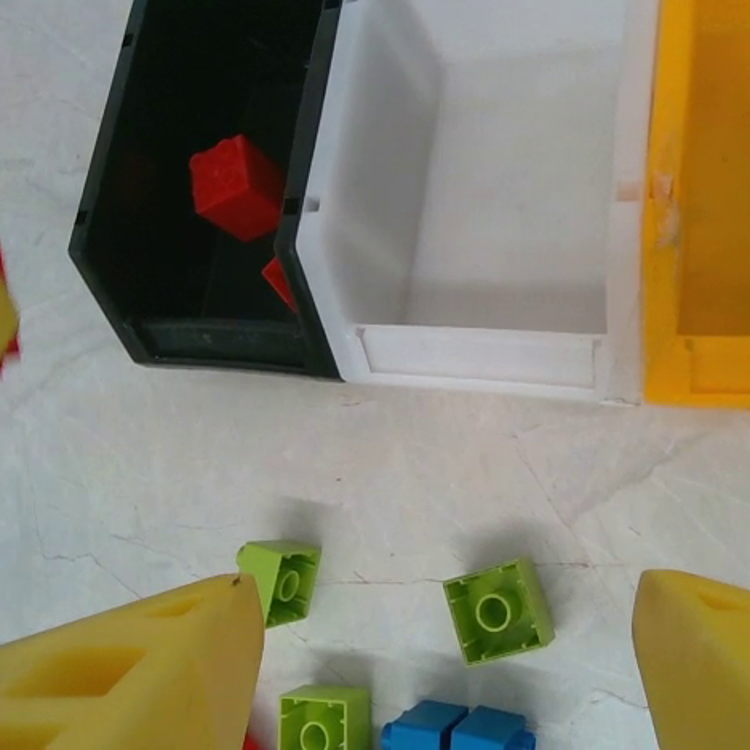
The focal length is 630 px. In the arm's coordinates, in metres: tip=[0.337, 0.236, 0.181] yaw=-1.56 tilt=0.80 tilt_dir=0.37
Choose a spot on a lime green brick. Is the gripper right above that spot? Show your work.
Lime green brick: at (496, 610)
Spot straight below the gripper: (593, 569)
Gap right in the image ≈ -0.035 m
Gap up in the image ≈ -0.015 m
Image right, in the arm's axes = (cos(yaw), sin(yaw)) = (cos(-1.56), sin(-1.56)) = (0.011, -1.000)
Image up, in the arm's axes = (-sin(yaw), cos(yaw)) = (1.000, 0.011)
Move = gap right × image right + gap up × image up = -0.035 × (0.011, -1.000) + (-0.015) × (1.000, 0.011) = (-0.015, 0.035) m
New position = tip + move = (0.337, 0.236) + (-0.015, 0.035) = (0.322, 0.271) m
Length of the move = √((-0.015)² + 0.035²) = 0.038 m
Lined up (within 0.02 m)? 0.038 ≥ 0.02, so no
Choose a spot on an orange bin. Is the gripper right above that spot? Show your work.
Orange bin: at (731, 223)
Spot straight below the gripper: (593, 569)
Gap right in the image ≈ 0.065 m
Gap up in the image ≈ 0.130 m
Image right, in the arm's axes = (cos(yaw), sin(yaw)) = (cos(-1.56), sin(-1.56)) = (0.011, -1.000)
Image up, in the arm's axes = (-sin(yaw), cos(yaw)) = (1.000, 0.011)
Move = gap right × image right + gap up × image up = 0.065 × (0.011, -1.000) + 0.130 × (1.000, 0.011) = (0.131, -0.064) m
New position = tip + move = (0.337, 0.236) + (0.131, -0.064) = (0.468, 0.172) m
Length of the move = √(0.131² + (-0.064)²) = 0.146 m
Lined up (within 0.02 m)? 0.146 ≥ 0.02, so no
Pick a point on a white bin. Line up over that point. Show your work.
White bin: at (522, 223)
Spot straight below the gripper: (593, 569)
Gap right in the image ≈ -0.019 m
Gap up in the image ≈ 0.148 m
Image right, in the arm's axes = (cos(yaw), sin(yaw)) = (cos(-1.56), sin(-1.56)) = (0.011, -1.000)
Image up, in the arm's axes = (-sin(yaw), cos(yaw)) = (1.000, 0.011)
Move = gap right × image right + gap up × image up = -0.019 × (0.011, -1.000) + 0.148 × (1.000, 0.011) = (0.148, 0.021) m
New position = tip + move = (0.337, 0.236) + (0.148, 0.021) = (0.485, 0.257) m
Length of the move = √(0.148² + 0.021²) = 0.149 m
Lined up to begin with (within 0.02 m)? 0.149 ≥ 0.02, so no
